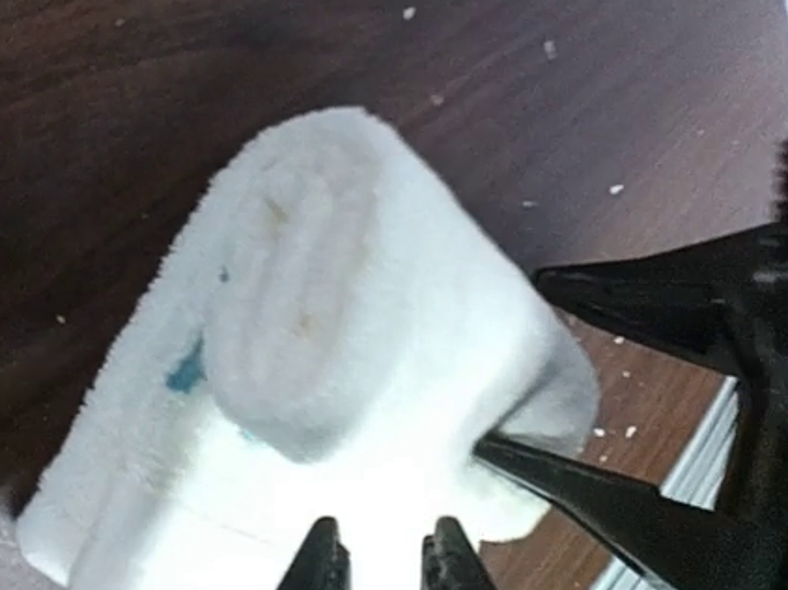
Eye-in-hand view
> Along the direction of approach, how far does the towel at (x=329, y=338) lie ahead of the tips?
The approach depth from the fingertips to the towel at (x=329, y=338) is about 1.0 inches.
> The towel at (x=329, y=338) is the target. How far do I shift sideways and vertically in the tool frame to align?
The in-plane displacement from the gripper axis to the towel at (x=329, y=338) amounts to 0.4 inches to the left and 0.9 inches up.
